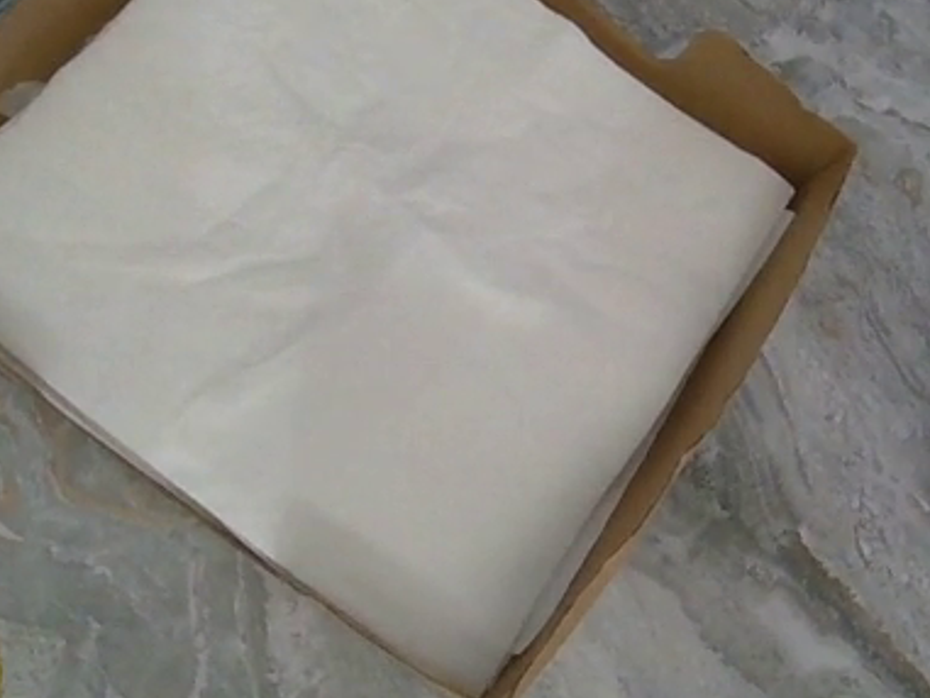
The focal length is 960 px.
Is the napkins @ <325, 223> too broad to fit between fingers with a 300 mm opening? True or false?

false

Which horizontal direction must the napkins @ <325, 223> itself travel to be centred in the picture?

right

